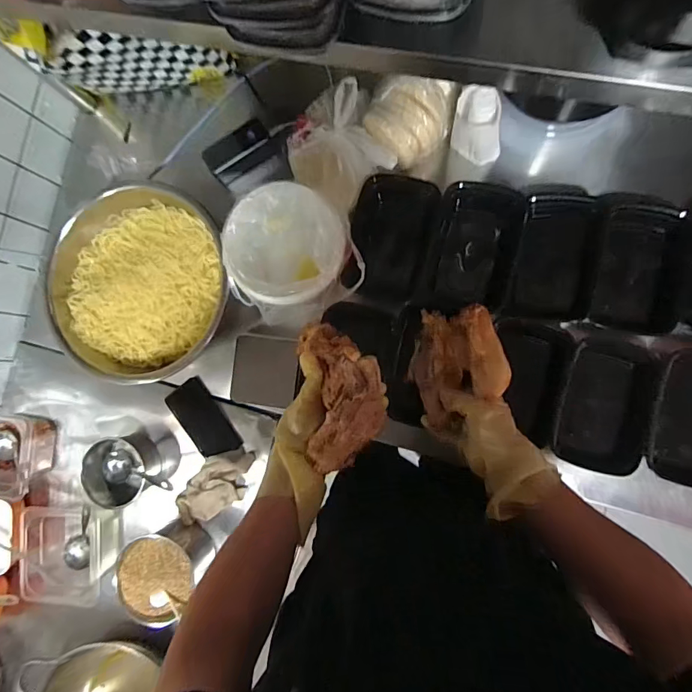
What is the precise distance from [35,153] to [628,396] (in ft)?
4.01

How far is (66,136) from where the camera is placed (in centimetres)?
93.5

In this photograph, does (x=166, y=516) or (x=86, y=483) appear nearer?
(x=86, y=483)

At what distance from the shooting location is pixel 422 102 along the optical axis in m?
0.70

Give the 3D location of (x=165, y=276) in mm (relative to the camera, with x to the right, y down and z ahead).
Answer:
(-332, -127, 786)

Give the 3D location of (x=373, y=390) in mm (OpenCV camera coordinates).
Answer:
(36, 58, 562)

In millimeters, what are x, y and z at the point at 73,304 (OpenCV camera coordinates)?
(-530, -80, 832)

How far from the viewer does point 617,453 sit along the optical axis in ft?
2.35

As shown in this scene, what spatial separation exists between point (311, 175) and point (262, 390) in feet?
1.34

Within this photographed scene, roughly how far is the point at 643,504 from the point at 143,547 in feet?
2.92

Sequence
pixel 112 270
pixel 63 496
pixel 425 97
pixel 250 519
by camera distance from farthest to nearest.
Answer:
1. pixel 63 496
2. pixel 112 270
3. pixel 425 97
4. pixel 250 519

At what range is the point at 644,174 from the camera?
759 mm

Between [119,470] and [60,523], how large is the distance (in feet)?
0.60

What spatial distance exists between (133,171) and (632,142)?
3.034ft

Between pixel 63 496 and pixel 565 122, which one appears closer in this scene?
pixel 565 122

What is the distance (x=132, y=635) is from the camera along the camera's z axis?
1.01 metres

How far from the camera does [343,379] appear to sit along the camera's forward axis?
1.812 feet

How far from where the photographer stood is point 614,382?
0.71 metres

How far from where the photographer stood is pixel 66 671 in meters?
0.85

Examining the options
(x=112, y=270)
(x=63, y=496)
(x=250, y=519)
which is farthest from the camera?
(x=63, y=496)

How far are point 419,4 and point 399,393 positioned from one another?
542 millimetres

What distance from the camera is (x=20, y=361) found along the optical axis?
0.95 m
